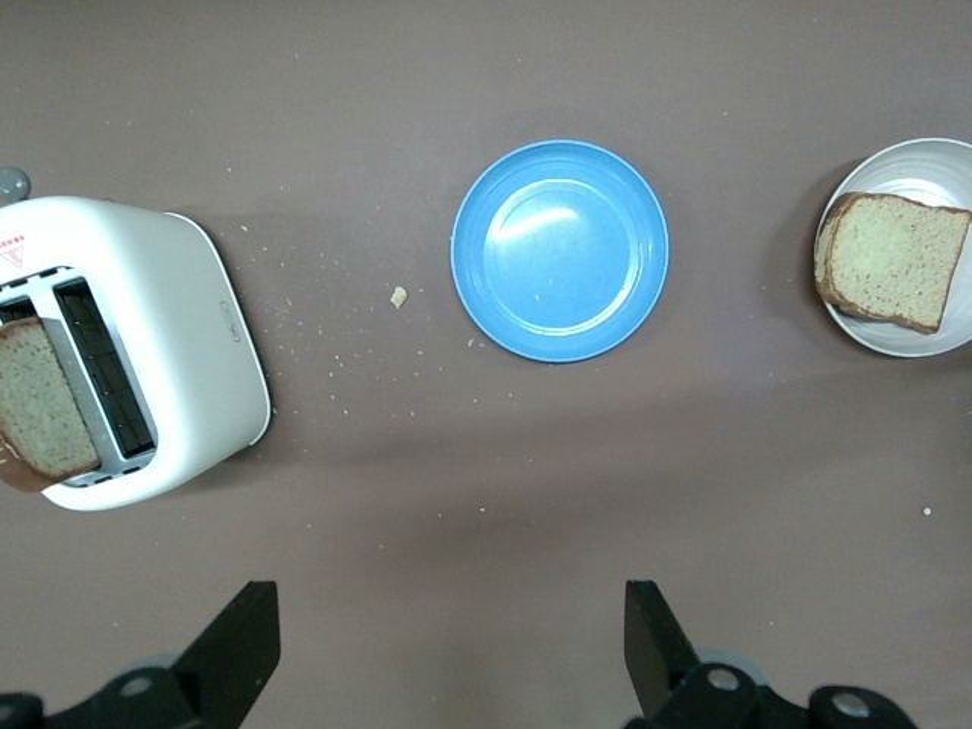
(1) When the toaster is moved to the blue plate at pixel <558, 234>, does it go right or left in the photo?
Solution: right
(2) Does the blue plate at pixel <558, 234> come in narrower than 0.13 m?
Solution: no
